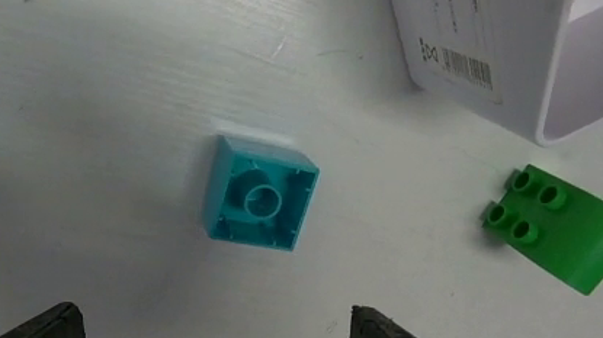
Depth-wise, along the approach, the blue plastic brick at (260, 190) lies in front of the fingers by 0.06 m.
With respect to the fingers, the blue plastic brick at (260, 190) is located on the right.
